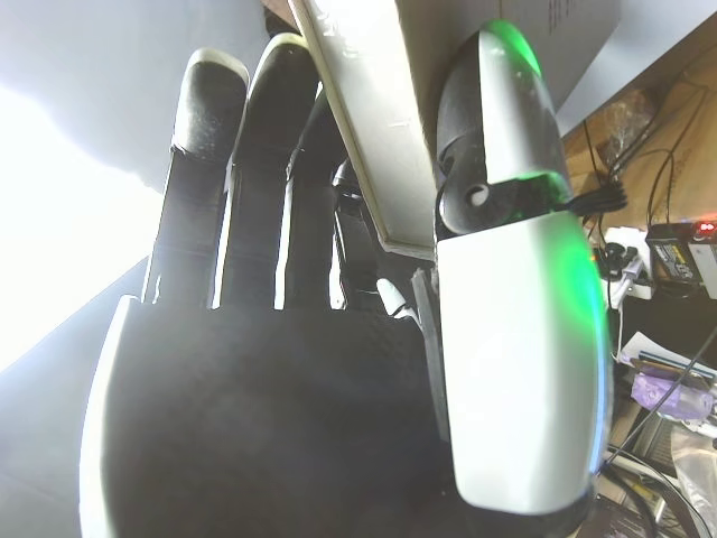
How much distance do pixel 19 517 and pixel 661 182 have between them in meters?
1.337

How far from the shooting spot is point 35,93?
22.3cm

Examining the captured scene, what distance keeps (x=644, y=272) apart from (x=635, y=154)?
0.914 ft

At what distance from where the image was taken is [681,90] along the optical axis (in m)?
0.716

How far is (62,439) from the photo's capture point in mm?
615

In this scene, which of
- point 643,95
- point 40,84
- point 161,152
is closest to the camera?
point 40,84

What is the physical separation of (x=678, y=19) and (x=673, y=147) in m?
0.401

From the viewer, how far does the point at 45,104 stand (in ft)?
0.763

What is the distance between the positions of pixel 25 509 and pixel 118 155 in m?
0.694

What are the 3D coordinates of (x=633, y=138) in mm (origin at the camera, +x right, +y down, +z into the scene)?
(645, -360, 806)

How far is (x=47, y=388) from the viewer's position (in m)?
0.588

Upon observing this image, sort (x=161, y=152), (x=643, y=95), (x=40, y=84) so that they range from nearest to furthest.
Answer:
(x=40, y=84)
(x=161, y=152)
(x=643, y=95)

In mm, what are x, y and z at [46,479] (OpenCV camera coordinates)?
(-565, 339, 601)

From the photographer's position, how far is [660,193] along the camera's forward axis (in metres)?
0.645

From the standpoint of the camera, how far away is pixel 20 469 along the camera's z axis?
579 millimetres

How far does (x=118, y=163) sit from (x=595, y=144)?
1.030 metres

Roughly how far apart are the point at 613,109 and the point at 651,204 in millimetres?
364

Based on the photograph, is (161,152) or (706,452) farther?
(706,452)

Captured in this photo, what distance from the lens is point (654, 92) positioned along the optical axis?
0.797 m

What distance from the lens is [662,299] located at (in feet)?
2.474

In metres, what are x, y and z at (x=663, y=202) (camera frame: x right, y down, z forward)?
(0.562, -0.164, 0.631)

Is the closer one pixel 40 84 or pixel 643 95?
pixel 40 84
